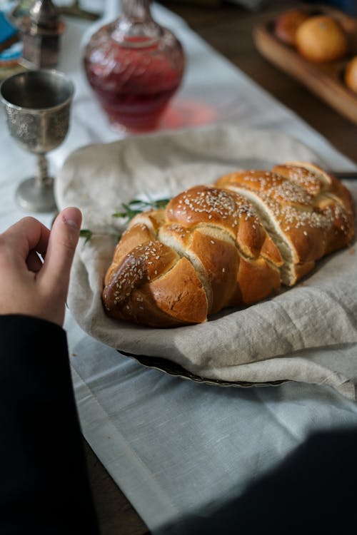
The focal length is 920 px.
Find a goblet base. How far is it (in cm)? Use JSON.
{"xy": [36, 195], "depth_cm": 117.2}
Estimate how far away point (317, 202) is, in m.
1.06
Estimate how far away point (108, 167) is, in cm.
115.6
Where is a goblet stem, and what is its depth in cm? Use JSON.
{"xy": [41, 171], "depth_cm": 116.2}
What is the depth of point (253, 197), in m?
1.03
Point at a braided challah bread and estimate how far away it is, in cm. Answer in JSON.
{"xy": [227, 245], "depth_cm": 96.0}
